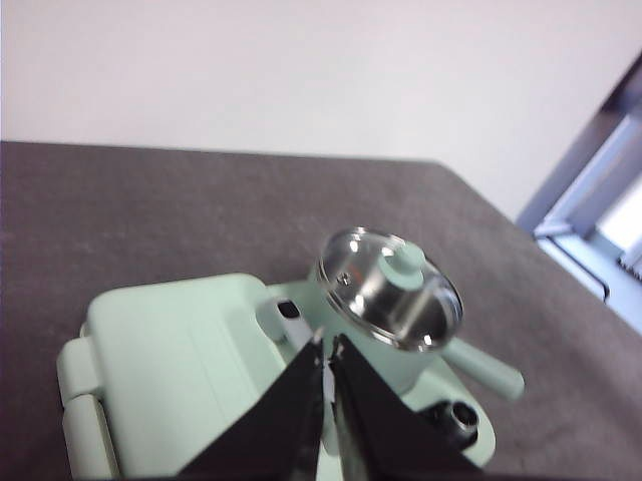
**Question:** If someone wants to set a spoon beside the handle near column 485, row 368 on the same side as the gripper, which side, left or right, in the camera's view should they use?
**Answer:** left

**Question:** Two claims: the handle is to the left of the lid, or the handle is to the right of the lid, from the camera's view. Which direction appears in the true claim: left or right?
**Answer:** right

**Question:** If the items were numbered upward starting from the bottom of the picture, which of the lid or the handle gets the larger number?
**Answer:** the lid

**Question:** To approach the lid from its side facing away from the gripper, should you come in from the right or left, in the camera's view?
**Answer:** right

